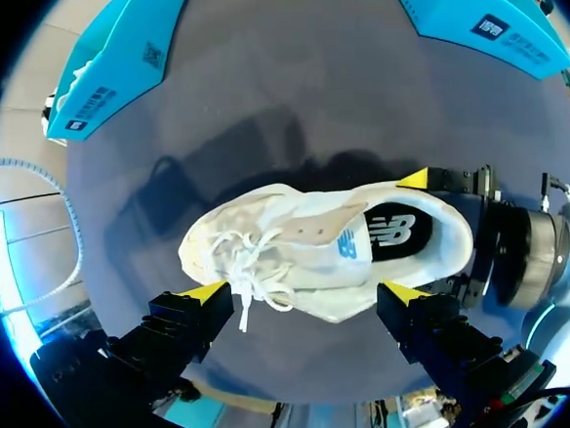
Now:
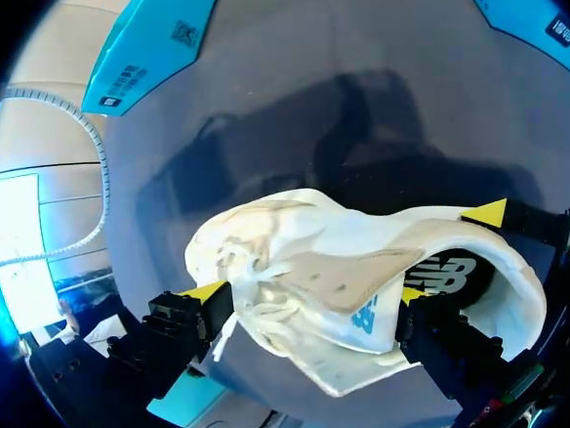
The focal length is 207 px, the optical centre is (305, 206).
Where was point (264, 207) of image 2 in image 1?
[245, 201]
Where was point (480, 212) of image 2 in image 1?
[409, 180]
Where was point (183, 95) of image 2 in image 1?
[152, 115]
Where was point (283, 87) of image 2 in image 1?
[246, 105]
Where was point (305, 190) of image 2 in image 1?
[273, 185]
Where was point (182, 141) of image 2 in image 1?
[155, 158]
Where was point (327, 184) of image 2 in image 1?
[290, 180]
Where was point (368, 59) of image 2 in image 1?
[315, 77]
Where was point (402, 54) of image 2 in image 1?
[342, 70]
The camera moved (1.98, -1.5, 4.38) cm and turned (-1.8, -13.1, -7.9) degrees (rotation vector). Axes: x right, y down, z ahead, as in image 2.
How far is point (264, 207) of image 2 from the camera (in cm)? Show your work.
Match in image 1: (245, 201)
Lens distortion: small
Corrected for the turn = (245, 201) rotated by (1.8, 13.1, 7.9) degrees = (295, 190)
Shift in x = 295 − 264 = 31 px
Pixels from centre = 295 − 305 = -10 px
Depth = (focal length × move right − pixels from centre × move ahead) ÷ shift = (207 × 1.98 − (-10) × 4.38) ÷ 31 = (409.86 − (-43.8)) ÷ 31 = 453.66 ÷ 31 = 14.6 cm
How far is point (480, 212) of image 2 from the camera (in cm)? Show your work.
Match in image 1: (409, 180)
Lens distortion: too large to triangulate
Estimated depth ≈ 10.4 cm
